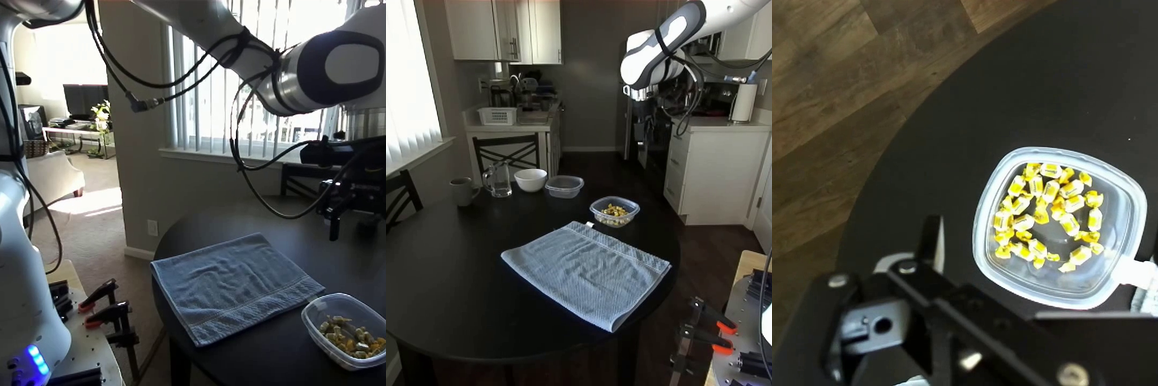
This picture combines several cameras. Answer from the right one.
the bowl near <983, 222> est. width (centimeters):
18.0
